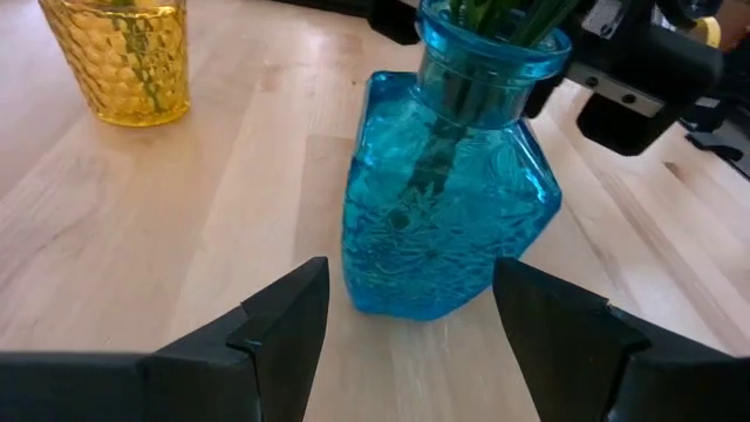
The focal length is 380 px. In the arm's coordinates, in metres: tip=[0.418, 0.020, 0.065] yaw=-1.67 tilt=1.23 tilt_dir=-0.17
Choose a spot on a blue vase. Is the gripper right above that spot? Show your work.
Blue vase: at (445, 201)
Spot straight below the gripper: (370, 393)
Offset right in the image ≈ 0.009 m
Offset up in the image ≈ 0.026 m
Image right, in the arm's axes = (cos(yaw), sin(yaw)) = (cos(-1.67), sin(-1.67)) = (-0.099, -0.995)
Image up, in the arm's axes = (-sin(yaw), cos(yaw)) = (0.995, -0.099)
Move = offset right × image right + offset up × image up = 0.009 × (-0.099, -0.995) + 0.026 × (0.995, -0.099) = (0.025, -0.012) m
Target = tip + move = (0.418, 0.020) + (0.025, -0.012) = (0.443, 0.008) m
Distance to move = √(0.025² + (-0.012)²) = 0.028 m
Lined up (within 0.02 m)? 0.028 ≥ 0.02, so no
